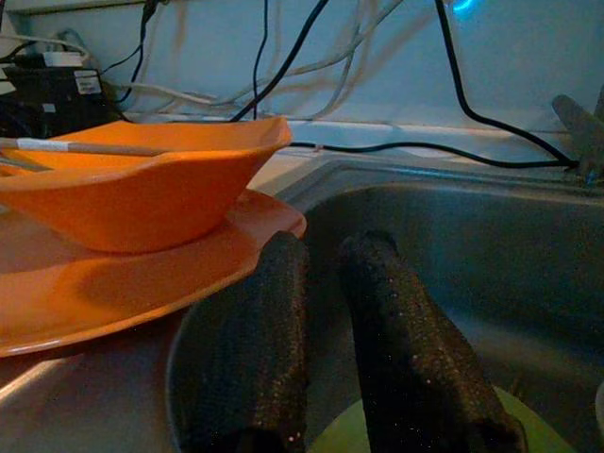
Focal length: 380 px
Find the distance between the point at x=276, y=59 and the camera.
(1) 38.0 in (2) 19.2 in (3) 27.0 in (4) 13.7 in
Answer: 2
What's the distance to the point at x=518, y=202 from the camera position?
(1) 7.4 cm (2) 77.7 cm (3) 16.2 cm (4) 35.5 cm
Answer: 4
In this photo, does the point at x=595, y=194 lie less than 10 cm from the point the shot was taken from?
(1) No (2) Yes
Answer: 1
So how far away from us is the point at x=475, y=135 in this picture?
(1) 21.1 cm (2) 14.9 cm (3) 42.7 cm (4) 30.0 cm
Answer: 3
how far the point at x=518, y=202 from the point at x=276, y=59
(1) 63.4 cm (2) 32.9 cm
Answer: 2
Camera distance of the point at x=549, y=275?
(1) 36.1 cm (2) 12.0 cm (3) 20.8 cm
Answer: 1
